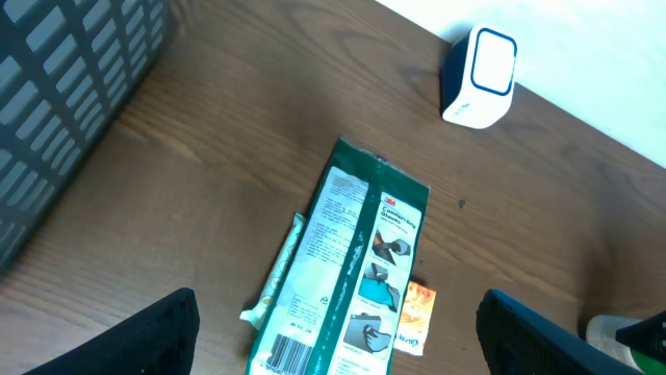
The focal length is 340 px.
[request] Is it more than 30 cm from the camera to pixel 596,170? Yes or no?
[reply] Yes.
[request] Is it more than 20 cm from the camera to pixel 277,188? Yes or no?
[reply] Yes.
[request] Is it more than 20 cm from the camera to pixel 579,73? Yes or no?
[reply] Yes.
